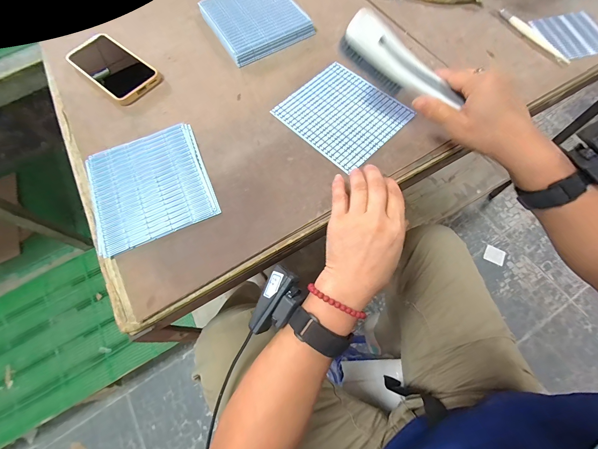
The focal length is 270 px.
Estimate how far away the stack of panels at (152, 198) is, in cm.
35.3
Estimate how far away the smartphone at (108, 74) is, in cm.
43.7
